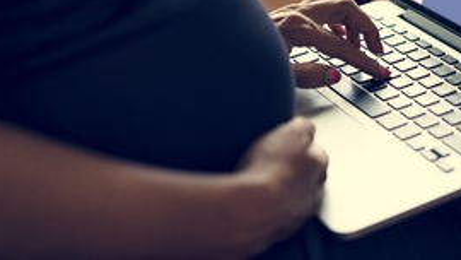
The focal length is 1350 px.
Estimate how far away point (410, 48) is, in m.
1.080
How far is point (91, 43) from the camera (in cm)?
81.2
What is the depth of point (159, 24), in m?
0.828
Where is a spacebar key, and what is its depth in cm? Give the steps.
Location: (361, 98)
Endpoints: (333, 84), (386, 113)
Apparent span = √((386 − 333)² + (113 − 84)²) = 60 px
Real span ≈ 4.5 cm
Depth = focal length × real span ÷ apparent span = 1350 × 4.5 ÷ 60 = 101.2 cm
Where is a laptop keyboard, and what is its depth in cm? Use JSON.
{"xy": [436, 100], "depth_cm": 99.9}
